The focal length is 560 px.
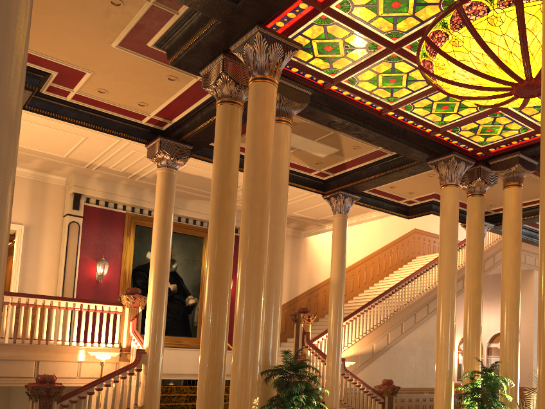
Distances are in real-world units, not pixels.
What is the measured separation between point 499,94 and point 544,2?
3850 millimetres

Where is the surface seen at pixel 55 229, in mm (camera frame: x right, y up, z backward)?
(-5301, -669, -14533)

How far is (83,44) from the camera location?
8619 millimetres

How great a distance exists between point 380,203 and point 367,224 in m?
6.36

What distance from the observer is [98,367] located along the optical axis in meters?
10.6

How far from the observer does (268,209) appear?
694cm

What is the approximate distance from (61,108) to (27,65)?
3.99 feet

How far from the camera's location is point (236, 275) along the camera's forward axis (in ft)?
55.2

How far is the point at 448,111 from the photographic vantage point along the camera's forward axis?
954 centimetres

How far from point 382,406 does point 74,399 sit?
7.22 m

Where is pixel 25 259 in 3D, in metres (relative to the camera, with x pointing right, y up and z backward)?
(-5.84, -1.36, -13.99)

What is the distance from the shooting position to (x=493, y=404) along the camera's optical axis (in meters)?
8.58

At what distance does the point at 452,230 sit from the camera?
1024cm

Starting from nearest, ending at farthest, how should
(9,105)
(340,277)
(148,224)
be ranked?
(9,105) → (340,277) → (148,224)

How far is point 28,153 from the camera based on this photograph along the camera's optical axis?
43.8 feet

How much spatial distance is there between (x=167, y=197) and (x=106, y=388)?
3.54 metres

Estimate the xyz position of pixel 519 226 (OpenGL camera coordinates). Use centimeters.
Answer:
(456, -36, -1006)

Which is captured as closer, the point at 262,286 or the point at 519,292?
the point at 262,286

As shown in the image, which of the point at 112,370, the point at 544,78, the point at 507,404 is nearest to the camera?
the point at 544,78

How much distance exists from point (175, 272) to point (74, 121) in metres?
6.23

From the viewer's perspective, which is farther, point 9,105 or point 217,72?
point 217,72

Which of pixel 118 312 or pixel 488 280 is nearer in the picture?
pixel 118 312

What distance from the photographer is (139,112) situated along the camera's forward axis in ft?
34.6
